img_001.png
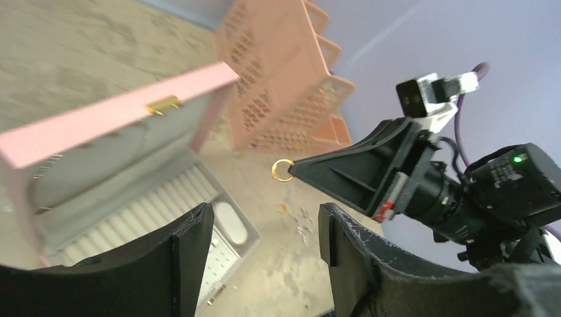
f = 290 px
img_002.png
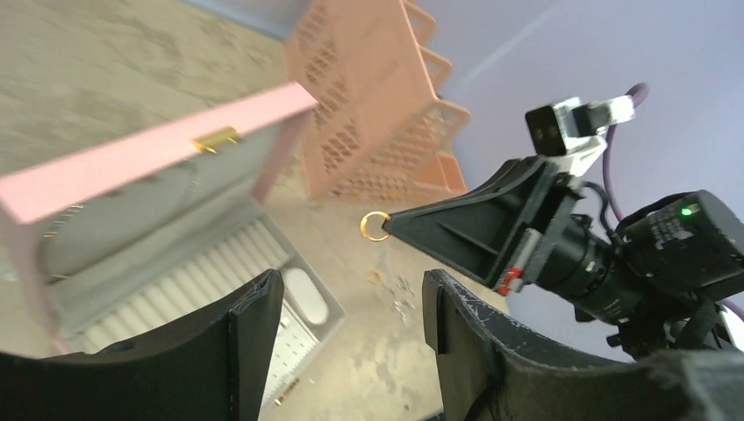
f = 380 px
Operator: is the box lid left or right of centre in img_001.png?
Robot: Left
